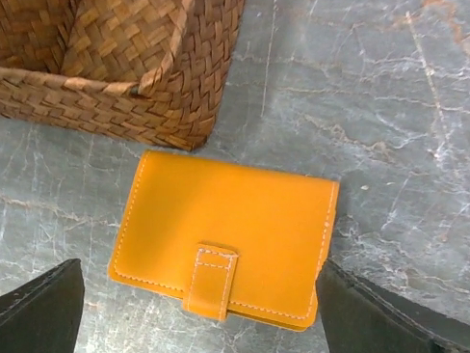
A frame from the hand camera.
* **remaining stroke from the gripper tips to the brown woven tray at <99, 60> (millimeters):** 158
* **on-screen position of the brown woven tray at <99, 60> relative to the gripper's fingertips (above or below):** above
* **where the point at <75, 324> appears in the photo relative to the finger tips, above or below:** below
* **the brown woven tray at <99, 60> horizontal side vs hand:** left
